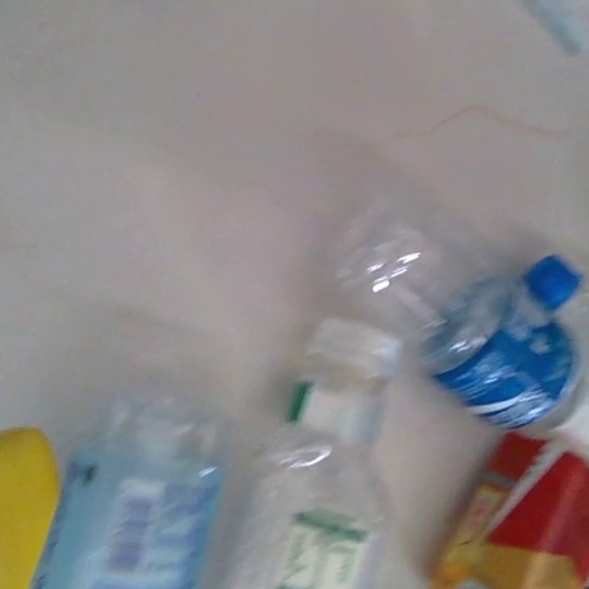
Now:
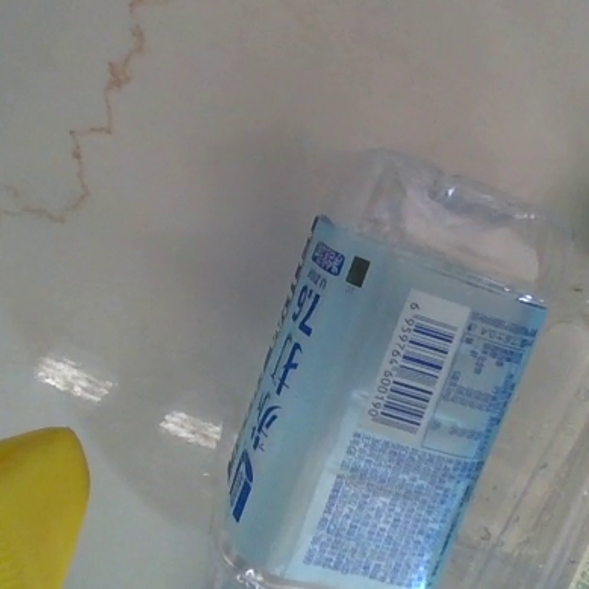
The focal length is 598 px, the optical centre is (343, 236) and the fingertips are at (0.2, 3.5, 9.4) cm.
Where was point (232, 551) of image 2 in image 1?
out of view
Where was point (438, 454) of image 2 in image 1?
[154, 584]
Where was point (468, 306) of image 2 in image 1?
[165, 481]
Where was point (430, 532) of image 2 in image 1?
out of view
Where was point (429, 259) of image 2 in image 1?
[137, 457]
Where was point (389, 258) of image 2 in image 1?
[110, 461]
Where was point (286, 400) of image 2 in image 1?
[52, 567]
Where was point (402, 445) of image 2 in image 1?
[127, 584]
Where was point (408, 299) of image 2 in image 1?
[123, 485]
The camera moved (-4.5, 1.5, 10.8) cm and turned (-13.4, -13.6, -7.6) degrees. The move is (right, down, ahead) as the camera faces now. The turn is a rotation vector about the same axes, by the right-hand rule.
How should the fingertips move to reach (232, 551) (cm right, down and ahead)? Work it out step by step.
Same point in image 1: out of view, so can't triangulate
Depth ≈ 13.4 cm
Right of the camera = (x - centre x) · depth / focal length = (232 - 343) · 13.4 / 598 = -2.5 cm
Down from the camera = (y - centre y) · depth / focal length = (551 - 236) · 13.4 / 598 = 7.1 cm
Offset = (right, down, depth) - fingertips = (-2.5, 7.1, 13.4) - (0.2, 3.5, 9.4) = (-2.7, 3.6, 4.0) cm
Between the fingers? no
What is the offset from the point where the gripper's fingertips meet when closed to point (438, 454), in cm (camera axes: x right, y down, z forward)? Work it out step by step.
Same point in image 1: (154, 584)
Lens distortion: small
Corrected for the turn = (154, 584) rotated by (13.4, 13.6, 7.6) degrees = (283, 390)
Shift in x = 283 - 438 = -155 px
Pixels from centre = 283 - 343 = -60 px
Depth = (focal length · move right - pixels from centre · move ahead) / shift = (598 · (-4.5) - (-60) · 10.8) / (-155) = (-2691 - (-648)) / (-155) = -2043 / (-155) = 13.2 cm
Right of the camera = (x - centre x) · depth / focal length = (438 - 343) · 13.2 / 598 = 2.1 cm
Down from the camera = (y - centre y) · depth / focal length = (454 - 236) · 13.2 / 598 = 4.8 cm
Offset = (right, down, depth) - fingertips = (2.1, 4.8, 13.2) - (0.2, 3.5, 9.4) = (1.9, 1.3, 3.8) cm
Between the fingers? no
